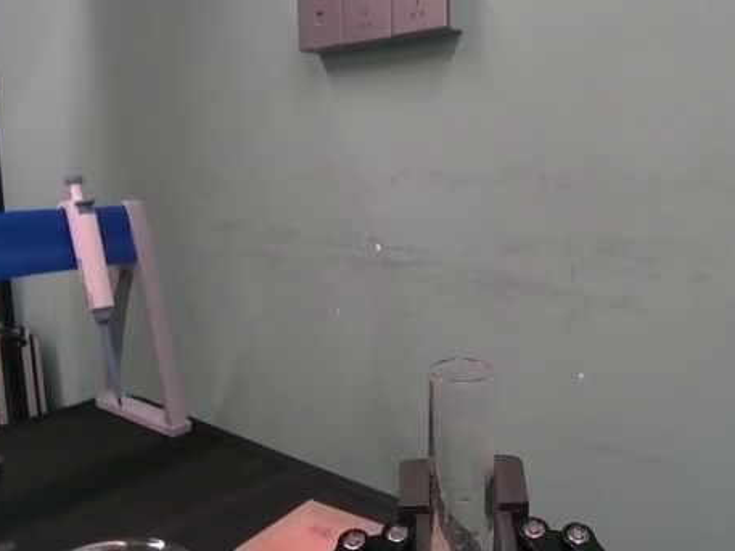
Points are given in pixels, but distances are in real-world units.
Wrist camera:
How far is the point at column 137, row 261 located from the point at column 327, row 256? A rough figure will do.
32 centimeters
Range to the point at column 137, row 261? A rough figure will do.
77 centimeters
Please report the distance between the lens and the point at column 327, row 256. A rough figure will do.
102 centimeters
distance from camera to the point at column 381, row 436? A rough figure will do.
101 centimeters
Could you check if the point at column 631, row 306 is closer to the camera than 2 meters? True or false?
True
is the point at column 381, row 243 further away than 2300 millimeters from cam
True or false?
False
